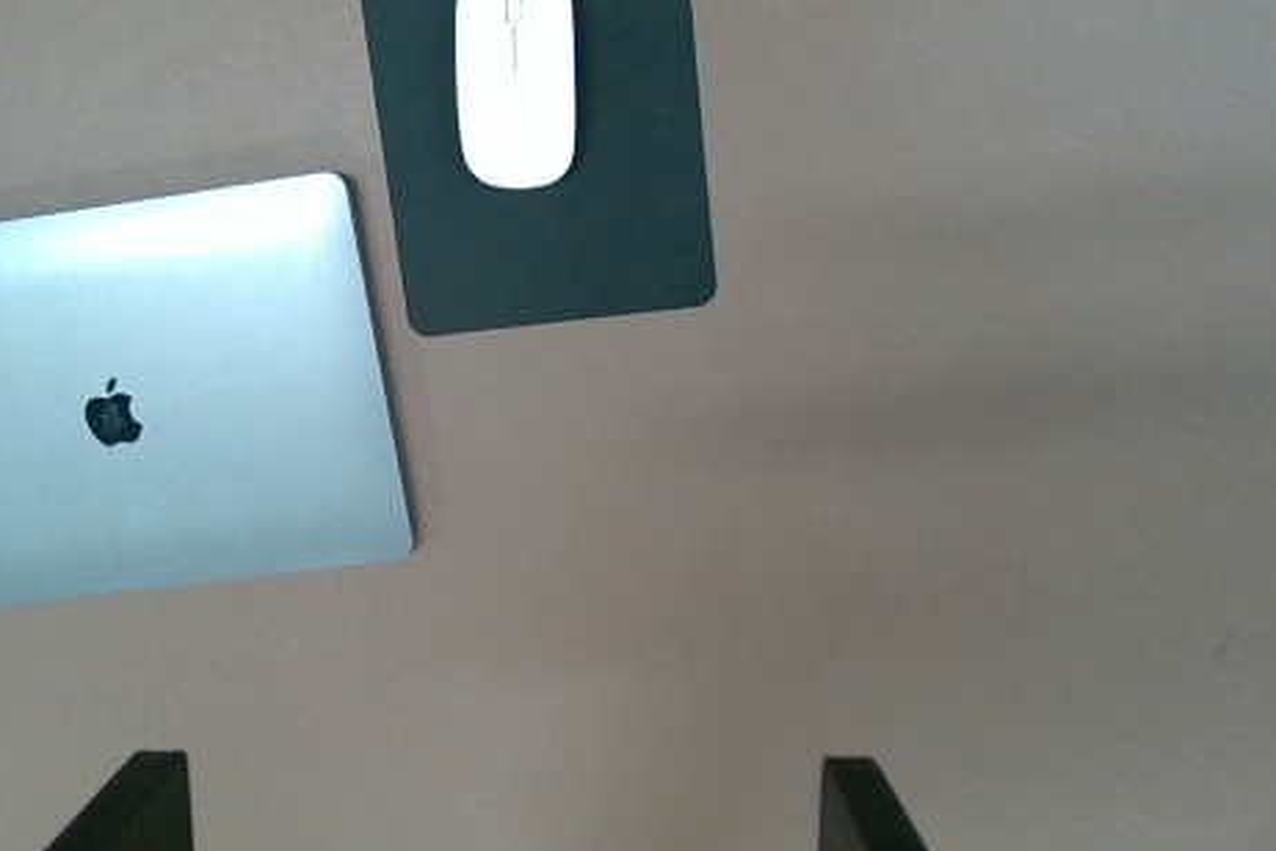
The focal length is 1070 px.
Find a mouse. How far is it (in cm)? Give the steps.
Location: (517, 6)
Opposite edges: (457, 70), (575, 70)
Span in the image = 575 − 457 = 118 px
Real span ≈ 5.8 cm
Depth = focal length × real span ÷ span in the image = 1070 × 5.8 ÷ 118 = 52.6 cm
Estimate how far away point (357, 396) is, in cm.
57.6
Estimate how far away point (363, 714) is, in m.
0.632
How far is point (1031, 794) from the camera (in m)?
0.632
